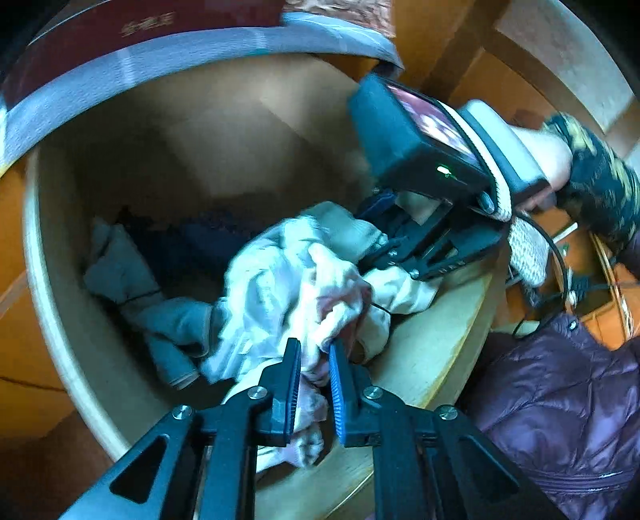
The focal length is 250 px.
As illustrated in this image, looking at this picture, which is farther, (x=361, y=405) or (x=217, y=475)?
(x=361, y=405)

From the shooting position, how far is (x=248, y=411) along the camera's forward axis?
0.217 ft

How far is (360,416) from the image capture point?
0.070 metres

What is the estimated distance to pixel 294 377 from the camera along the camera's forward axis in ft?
0.285

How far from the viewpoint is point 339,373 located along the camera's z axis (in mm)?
90

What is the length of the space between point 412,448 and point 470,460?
0.022m

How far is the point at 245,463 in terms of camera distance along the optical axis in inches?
1.84

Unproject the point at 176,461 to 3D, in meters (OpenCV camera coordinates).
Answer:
(-0.036, 0.048, 0.043)

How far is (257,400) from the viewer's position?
0.072 m

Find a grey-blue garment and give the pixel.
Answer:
(160,320)

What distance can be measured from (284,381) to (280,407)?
0.041ft

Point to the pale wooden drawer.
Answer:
(40,280)

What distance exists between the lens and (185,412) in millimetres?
64

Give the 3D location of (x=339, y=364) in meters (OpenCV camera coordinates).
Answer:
(0.009, 0.035, 0.096)

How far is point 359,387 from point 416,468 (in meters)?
0.040

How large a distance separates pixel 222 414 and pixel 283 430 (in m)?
0.019

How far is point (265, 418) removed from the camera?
0.224ft
